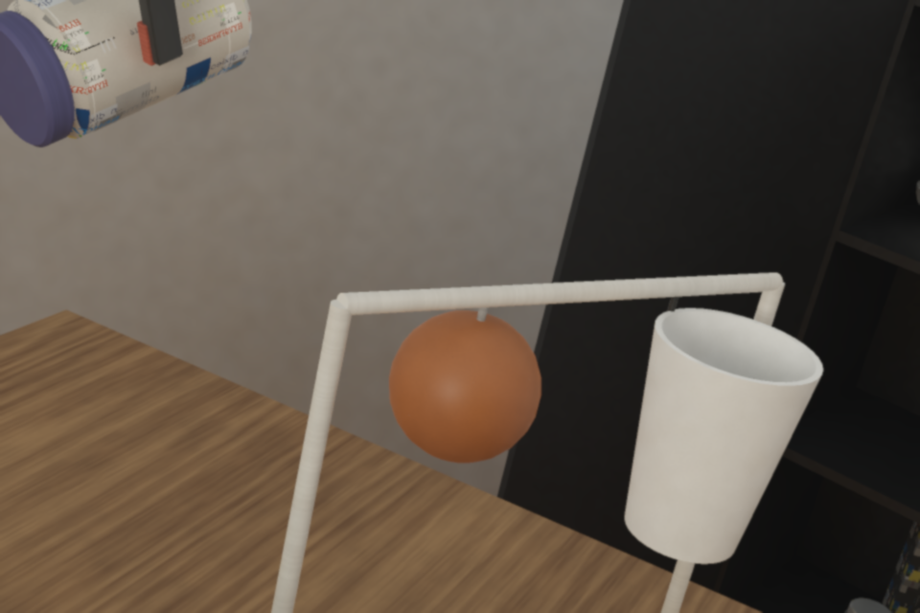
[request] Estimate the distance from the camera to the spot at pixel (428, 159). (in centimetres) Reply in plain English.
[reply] The range from the camera to the spot at pixel (428, 159) is 264.3 cm.
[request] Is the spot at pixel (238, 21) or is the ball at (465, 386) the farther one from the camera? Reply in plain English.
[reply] Of the spot at pixel (238, 21) and the ball at (465, 386), the one sitting further away is the spot at pixel (238, 21).
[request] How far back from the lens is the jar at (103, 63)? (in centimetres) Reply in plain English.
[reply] From the viewpoint of this photo, the jar at (103, 63) is 66.3 cm away.
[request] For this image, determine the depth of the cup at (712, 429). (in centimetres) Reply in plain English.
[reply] The estimated depth of the cup at (712, 429) from the camera is 62.0 cm.
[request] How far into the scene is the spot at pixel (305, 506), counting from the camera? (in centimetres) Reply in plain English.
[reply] The z-distance from the camera to the spot at pixel (305, 506) is 58.8 cm.
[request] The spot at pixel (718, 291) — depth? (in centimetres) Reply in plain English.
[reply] The z-distance from the camera to the spot at pixel (718, 291) is 67.0 cm.
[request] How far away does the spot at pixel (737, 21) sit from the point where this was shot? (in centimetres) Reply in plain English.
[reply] The z-distance from the camera to the spot at pixel (737, 21) is 165.1 cm.
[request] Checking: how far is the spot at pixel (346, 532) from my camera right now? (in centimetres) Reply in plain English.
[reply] The camera sees the spot at pixel (346, 532) at a depth of 101.6 cm.
